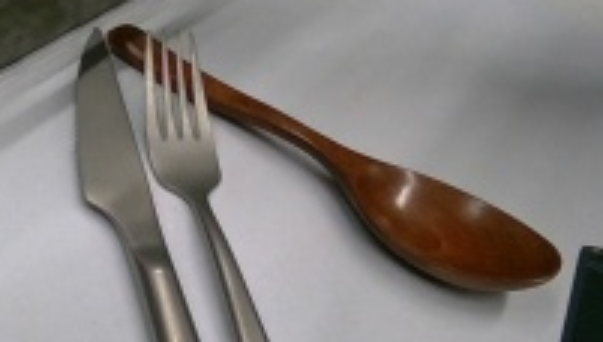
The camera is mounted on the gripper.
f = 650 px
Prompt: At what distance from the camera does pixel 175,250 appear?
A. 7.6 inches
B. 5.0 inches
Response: A

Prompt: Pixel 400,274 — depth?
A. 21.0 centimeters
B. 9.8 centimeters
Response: A

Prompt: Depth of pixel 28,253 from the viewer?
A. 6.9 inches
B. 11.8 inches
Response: A

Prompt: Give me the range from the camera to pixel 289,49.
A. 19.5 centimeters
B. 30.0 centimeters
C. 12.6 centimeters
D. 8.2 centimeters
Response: B

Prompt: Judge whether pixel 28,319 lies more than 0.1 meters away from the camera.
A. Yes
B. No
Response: A

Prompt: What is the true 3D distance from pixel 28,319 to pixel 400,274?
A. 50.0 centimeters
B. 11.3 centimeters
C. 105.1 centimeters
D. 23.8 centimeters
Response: B

